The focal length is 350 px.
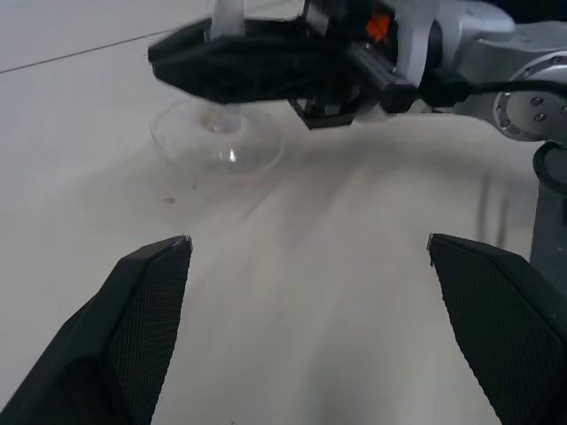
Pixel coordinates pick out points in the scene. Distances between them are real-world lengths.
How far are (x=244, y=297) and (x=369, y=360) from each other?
0.067 metres

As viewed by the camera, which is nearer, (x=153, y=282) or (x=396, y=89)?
(x=153, y=282)

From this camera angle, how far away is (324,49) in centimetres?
15.7

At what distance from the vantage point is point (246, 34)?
5.76 inches

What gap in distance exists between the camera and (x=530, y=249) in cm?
23.7

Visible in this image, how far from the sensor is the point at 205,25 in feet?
0.492

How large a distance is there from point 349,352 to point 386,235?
0.085 m

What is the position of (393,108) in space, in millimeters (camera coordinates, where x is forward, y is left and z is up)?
(145, -47, 45)

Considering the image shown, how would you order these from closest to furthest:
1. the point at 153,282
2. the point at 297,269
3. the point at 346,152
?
the point at 153,282, the point at 297,269, the point at 346,152

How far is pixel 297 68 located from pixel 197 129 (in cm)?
12.1

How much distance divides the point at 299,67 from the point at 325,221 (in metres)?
0.098

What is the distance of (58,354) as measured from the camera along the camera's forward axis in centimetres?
5.6

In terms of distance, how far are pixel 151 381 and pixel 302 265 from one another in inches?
5.16

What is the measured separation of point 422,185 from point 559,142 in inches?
3.41

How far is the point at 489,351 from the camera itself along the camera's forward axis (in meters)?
0.074

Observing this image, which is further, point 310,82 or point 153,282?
point 310,82

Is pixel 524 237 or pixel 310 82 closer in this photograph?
pixel 310 82

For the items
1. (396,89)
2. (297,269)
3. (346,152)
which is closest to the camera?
(396,89)

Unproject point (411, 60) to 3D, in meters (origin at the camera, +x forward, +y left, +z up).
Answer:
(0.161, -0.060, 0.072)

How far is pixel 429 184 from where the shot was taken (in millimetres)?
267

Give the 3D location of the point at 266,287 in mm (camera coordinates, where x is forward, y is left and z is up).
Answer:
(183, 8, -38)

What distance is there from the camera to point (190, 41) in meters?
0.147

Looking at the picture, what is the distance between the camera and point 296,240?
0.208 meters
